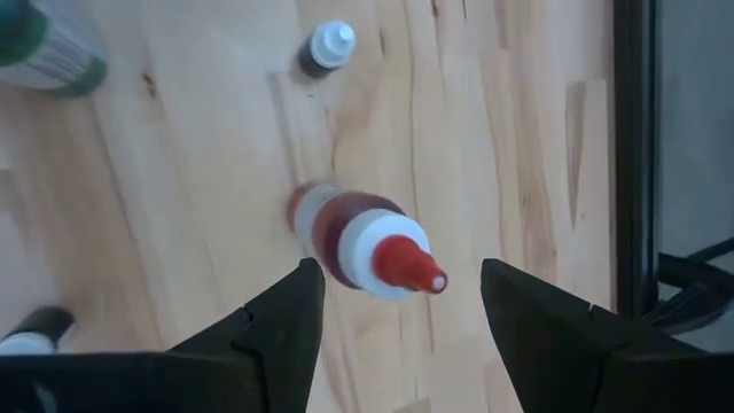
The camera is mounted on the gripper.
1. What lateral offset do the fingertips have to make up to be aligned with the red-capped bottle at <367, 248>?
Estimate: 1 centimetre to the left.
